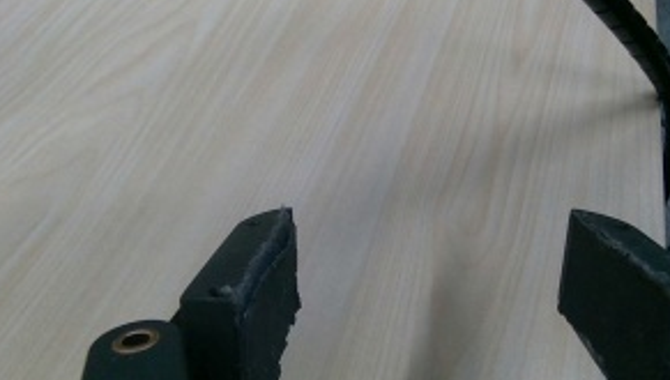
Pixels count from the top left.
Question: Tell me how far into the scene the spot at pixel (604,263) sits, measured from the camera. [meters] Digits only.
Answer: 0.083

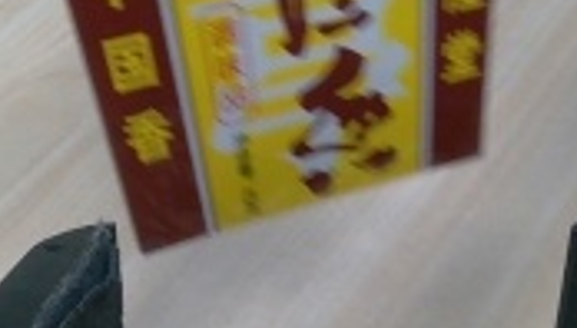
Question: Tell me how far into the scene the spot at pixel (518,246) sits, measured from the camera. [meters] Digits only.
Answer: 0.171

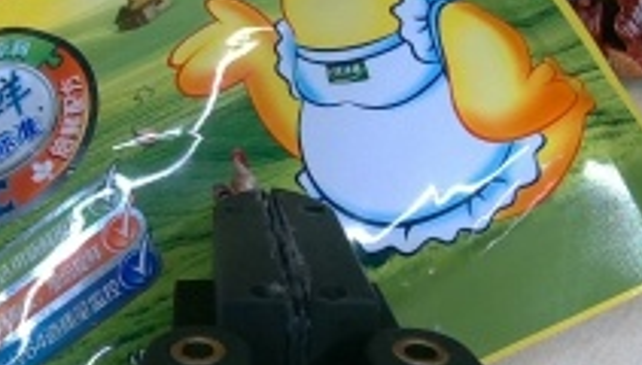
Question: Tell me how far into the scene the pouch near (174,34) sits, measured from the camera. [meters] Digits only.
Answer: 0.121

